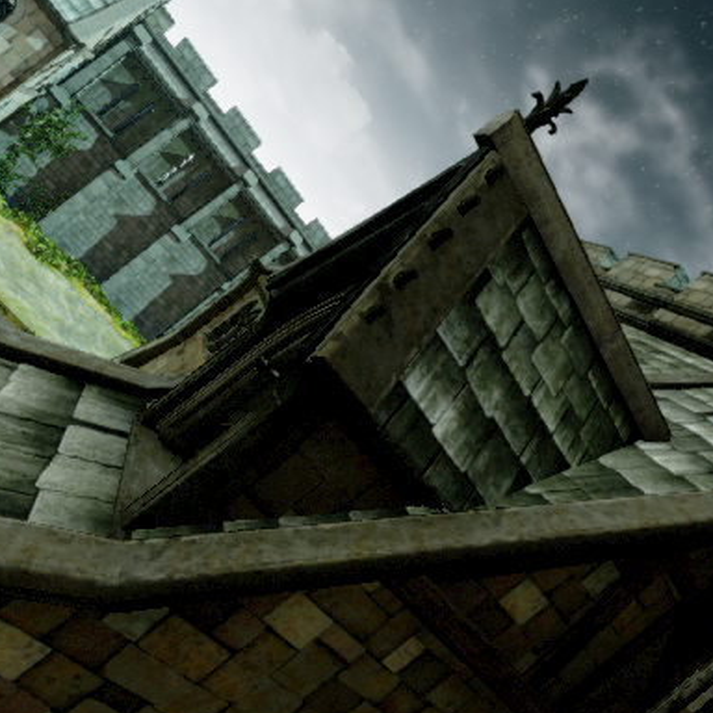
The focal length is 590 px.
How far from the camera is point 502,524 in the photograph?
5703mm

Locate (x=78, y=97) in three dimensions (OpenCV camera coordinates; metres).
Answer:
(-12.43, -11.66, 29.11)

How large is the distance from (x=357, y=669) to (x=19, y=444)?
13.3 feet

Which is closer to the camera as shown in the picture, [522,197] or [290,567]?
[290,567]

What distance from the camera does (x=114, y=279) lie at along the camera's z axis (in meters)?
31.1

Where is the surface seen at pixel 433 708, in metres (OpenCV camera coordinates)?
(0.87, 3.90, 6.28)

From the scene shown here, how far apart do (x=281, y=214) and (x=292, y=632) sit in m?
29.4

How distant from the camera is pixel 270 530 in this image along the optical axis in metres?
5.38

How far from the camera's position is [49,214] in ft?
97.1

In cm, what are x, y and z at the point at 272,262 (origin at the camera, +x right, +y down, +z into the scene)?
(-446, -504, 3357)

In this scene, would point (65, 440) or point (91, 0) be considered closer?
point (65, 440)

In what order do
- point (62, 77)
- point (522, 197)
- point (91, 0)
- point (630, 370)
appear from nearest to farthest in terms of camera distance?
point (522, 197)
point (630, 370)
point (91, 0)
point (62, 77)

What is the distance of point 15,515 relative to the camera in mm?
5211

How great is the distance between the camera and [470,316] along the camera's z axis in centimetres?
624

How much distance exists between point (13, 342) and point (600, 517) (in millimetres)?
7328

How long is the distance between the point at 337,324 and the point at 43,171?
29.2m

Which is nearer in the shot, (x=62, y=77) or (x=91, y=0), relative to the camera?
(x=91, y=0)

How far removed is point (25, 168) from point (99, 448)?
2732cm

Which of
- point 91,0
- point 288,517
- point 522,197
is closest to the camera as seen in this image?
point 288,517

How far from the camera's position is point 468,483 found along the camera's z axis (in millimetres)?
6209

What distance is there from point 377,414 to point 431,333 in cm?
98

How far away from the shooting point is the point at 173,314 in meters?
32.9

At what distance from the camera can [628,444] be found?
8097mm
